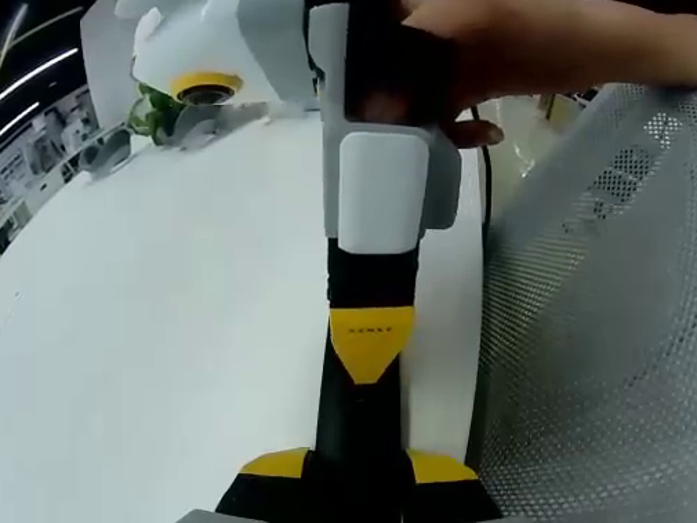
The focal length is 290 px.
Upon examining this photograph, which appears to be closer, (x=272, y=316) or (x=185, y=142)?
(x=272, y=316)

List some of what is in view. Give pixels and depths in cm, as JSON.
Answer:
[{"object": "black remote control", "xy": [352, 420], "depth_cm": 10.1}, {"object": "small plant", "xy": [153, 95], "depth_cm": 44.8}]

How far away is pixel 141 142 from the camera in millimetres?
619

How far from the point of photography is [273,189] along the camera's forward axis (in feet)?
0.948

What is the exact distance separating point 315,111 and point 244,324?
1.621 feet

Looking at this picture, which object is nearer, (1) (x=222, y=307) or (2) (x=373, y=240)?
(2) (x=373, y=240)

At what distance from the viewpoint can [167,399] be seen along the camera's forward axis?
13.4 centimetres

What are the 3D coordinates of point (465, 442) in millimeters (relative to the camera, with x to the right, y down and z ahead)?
(54, 81, 106)

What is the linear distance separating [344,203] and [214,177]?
1.093 feet

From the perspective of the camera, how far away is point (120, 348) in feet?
0.522

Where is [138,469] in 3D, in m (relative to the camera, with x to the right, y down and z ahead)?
(-0.123, 0.111, 0.100)

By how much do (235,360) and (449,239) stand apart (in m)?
0.170

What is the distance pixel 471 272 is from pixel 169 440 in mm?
215

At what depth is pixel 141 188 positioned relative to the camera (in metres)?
0.366

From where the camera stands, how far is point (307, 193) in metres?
0.275

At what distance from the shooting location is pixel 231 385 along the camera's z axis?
0.462 ft

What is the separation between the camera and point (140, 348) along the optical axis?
0.159 metres

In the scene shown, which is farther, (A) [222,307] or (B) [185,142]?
(B) [185,142]
